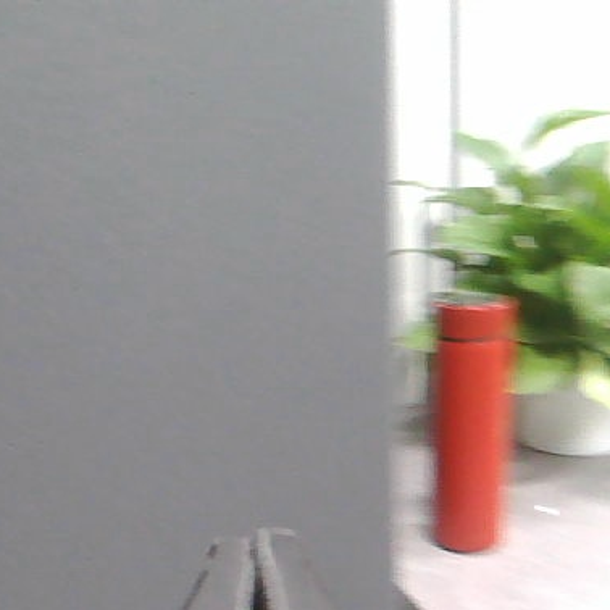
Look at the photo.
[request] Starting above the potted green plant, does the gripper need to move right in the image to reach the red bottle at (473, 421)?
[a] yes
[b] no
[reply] [b] no
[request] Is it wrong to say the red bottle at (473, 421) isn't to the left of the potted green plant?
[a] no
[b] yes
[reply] [b] yes
